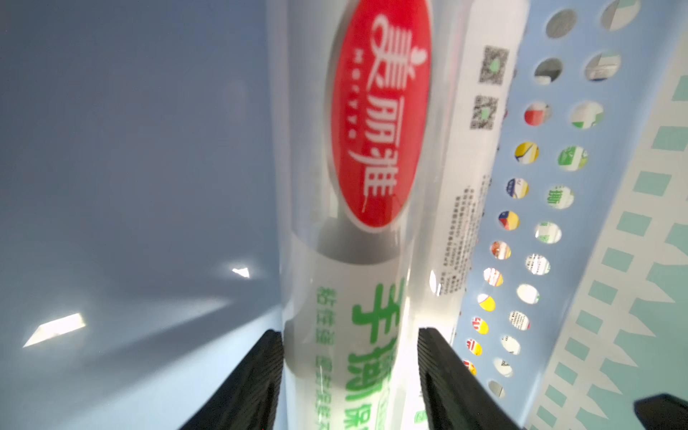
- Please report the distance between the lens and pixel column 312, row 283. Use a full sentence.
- Relative to the camera, pixel column 312, row 283 sits at a depth of 7 cm.
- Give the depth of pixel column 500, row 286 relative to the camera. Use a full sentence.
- Pixel column 500, row 286 has a depth from the camera of 12 cm.
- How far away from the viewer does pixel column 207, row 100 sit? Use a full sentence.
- The image puts pixel column 207, row 100 at a depth of 7 cm.
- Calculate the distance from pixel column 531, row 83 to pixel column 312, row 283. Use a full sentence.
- The estimated distance from pixel column 312, row 283 to pixel column 531, row 83 is 11 cm.
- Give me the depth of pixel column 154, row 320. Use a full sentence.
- In camera coordinates, pixel column 154, row 320 has a depth of 8 cm.
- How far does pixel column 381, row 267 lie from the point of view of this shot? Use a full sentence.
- Looking through the camera, pixel column 381, row 267 is about 7 cm away.
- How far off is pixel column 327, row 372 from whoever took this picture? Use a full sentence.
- The camera sees pixel column 327, row 372 at a depth of 8 cm.
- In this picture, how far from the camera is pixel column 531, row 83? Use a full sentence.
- Relative to the camera, pixel column 531, row 83 sits at a depth of 10 cm.
